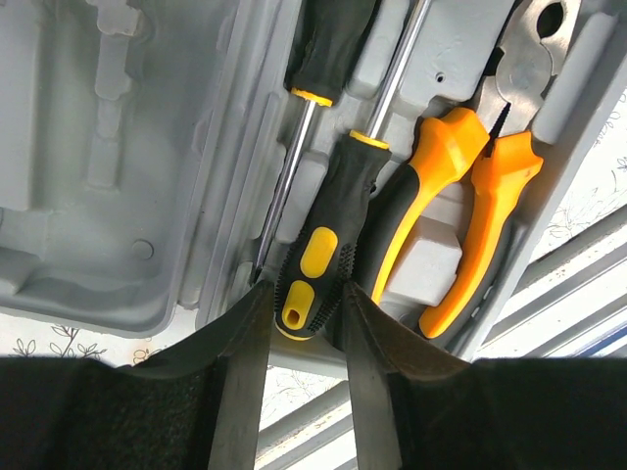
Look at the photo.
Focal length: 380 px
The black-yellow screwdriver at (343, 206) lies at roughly 0.133 meters from the camera.
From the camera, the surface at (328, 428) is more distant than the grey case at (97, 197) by 0.065 meters.
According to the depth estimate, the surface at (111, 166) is 0.137 meters from the camera.
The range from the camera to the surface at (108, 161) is 0.136 meters.
